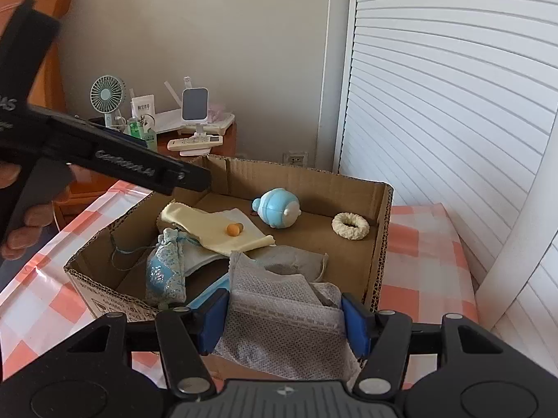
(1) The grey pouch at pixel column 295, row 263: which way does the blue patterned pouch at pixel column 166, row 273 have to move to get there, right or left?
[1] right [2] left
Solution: [1]
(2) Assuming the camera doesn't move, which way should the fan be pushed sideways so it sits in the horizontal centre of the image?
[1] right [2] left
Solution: [1]
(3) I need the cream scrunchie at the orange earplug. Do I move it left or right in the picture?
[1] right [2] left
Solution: [2]
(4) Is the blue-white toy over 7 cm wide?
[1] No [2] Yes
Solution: [1]
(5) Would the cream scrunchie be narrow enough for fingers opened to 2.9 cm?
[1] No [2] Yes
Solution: [1]
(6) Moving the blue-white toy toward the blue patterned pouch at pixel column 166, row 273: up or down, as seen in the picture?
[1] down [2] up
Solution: [1]
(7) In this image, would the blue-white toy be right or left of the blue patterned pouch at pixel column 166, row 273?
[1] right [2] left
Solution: [1]
